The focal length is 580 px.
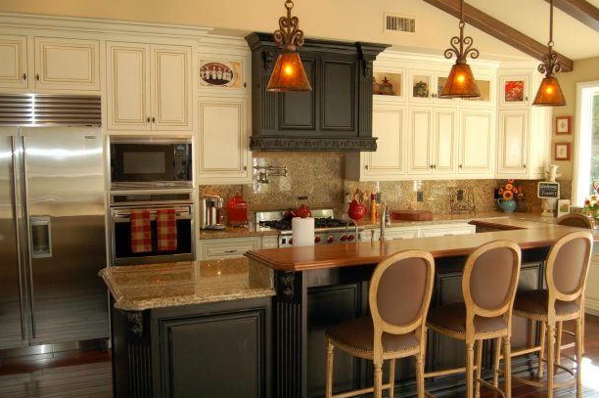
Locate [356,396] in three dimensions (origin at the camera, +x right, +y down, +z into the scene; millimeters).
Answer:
(339, 1170, 3401)

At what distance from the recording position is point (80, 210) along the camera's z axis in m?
4.46

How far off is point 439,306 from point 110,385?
7.50 ft

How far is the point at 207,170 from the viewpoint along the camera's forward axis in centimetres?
513

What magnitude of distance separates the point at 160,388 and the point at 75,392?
1416 millimetres

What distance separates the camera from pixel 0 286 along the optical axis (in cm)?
432

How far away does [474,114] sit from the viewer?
632 cm

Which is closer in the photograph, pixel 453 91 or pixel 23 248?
pixel 453 91

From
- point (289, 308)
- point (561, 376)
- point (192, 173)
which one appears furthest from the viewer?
point (192, 173)

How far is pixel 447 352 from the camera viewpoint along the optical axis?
145 inches

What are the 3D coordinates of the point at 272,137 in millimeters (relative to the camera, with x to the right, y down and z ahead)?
(-242, -554, 5169)

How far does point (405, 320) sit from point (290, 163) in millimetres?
3176

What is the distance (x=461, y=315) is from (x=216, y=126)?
283cm

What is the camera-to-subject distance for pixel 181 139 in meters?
4.77

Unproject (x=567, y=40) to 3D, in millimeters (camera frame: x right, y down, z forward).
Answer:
(2705, -1603, 5823)

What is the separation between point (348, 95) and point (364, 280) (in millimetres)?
2801

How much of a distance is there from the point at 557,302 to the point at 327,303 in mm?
1416

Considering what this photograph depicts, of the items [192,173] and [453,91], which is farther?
[192,173]

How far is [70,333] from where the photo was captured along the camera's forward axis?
14.9 feet

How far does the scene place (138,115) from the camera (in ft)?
15.3

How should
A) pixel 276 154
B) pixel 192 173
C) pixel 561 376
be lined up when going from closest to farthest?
1. pixel 561 376
2. pixel 192 173
3. pixel 276 154

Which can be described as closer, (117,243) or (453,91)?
(453,91)

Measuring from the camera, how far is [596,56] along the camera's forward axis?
5.98 meters
